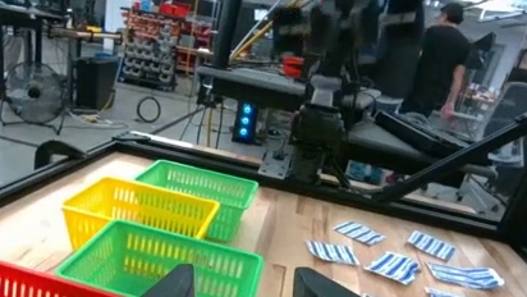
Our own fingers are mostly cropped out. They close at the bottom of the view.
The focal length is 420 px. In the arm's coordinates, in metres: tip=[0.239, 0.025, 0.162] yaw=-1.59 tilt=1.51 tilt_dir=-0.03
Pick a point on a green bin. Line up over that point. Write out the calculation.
Green bin: at (128, 256)
Spot straight below the gripper: below the image
Offset right in the image ≈ -0.070 m
Offset up in the image ≈ 0.286 m
Image right, in the arm's axes = (cos(yaw), sin(yaw)) = (cos(-1.59), sin(-1.59)) = (-0.019, -1.000)
Image up, in the arm's axes = (-sin(yaw), cos(yaw)) = (1.000, -0.019)
Move = offset right × image right + offset up × image up = -0.070 × (-0.019, -1.000) + 0.286 × (1.000, -0.019) = (0.287, 0.065) m
New position = tip + move = (0.239, 0.025) + (0.287, 0.065) = (0.526, 0.090) m
Distance to move = √(0.287² + 0.065²) = 0.294 m
Already lined up (within 0.02 m)? 0.294 ≥ 0.02, so no
